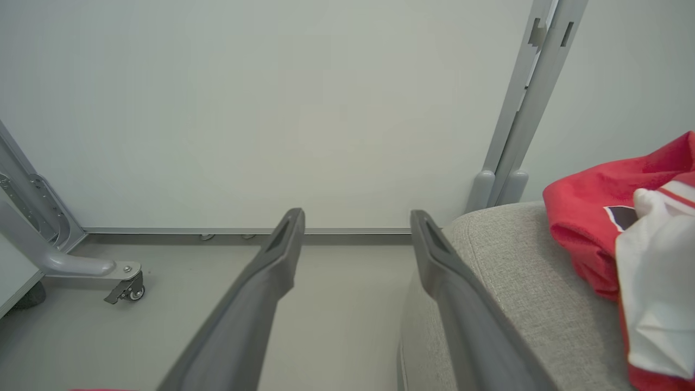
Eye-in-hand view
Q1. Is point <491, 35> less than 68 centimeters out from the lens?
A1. Yes.

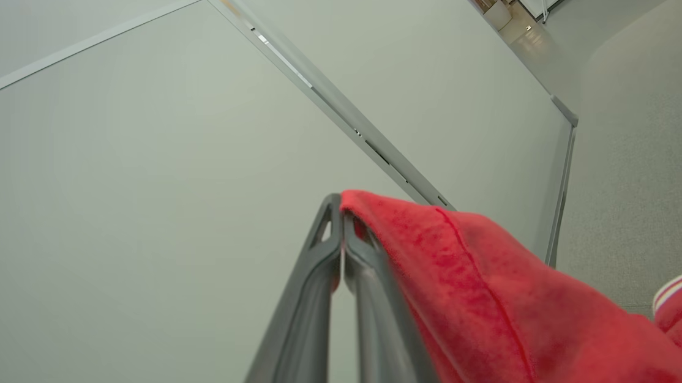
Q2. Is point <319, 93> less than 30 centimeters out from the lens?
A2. No.

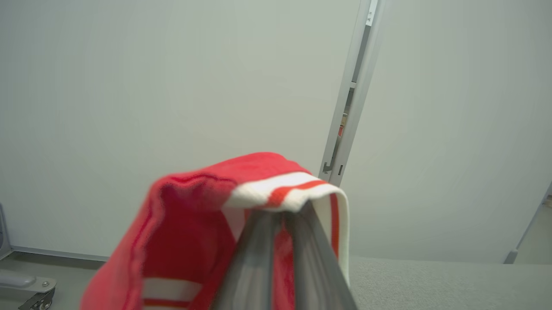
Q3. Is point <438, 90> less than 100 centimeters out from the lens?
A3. Yes.

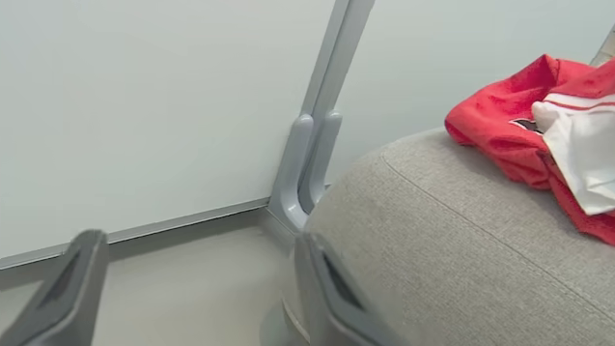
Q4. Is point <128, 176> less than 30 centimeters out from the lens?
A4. No.

